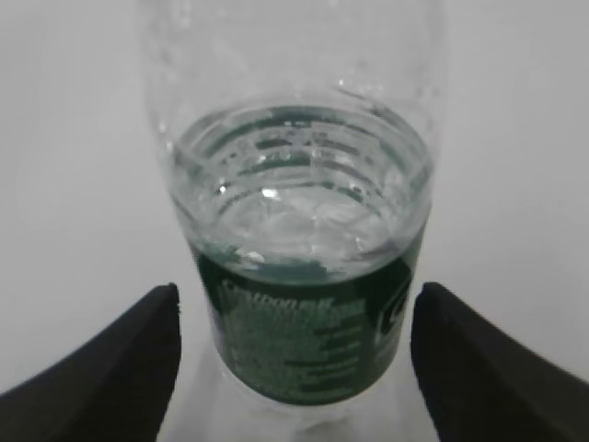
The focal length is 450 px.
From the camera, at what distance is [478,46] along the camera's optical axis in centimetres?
31.5

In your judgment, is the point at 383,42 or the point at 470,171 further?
the point at 383,42

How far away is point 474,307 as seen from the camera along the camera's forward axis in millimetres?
173

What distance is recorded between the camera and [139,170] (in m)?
0.234

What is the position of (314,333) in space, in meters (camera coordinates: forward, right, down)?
(0.099, 0.004, 0.029)

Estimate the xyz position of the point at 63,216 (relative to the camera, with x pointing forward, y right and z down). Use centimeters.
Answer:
(21.3, -10.9, 0.6)

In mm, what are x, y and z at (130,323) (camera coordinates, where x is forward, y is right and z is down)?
(94, -34, 25)

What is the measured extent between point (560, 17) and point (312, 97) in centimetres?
21.1

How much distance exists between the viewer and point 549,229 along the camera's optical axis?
7.83 inches

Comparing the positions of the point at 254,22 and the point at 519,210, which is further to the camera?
the point at 254,22

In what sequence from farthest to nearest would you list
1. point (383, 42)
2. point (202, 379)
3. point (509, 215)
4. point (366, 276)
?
1. point (383, 42)
2. point (509, 215)
3. point (202, 379)
4. point (366, 276)

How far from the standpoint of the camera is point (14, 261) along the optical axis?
19.6 centimetres

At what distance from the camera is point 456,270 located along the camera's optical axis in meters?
0.185

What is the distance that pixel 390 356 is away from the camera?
0.420 feet

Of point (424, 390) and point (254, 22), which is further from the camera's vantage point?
point (254, 22)

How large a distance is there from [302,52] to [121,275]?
0.662 ft

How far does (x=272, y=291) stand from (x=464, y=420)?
45 millimetres

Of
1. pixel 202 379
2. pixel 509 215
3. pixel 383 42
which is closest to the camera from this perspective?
pixel 202 379

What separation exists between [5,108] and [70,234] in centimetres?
12.8

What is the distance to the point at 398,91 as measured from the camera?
279mm

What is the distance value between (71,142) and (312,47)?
0.562 feet

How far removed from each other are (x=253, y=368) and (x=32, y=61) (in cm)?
30.1

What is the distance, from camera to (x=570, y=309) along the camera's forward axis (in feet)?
0.561
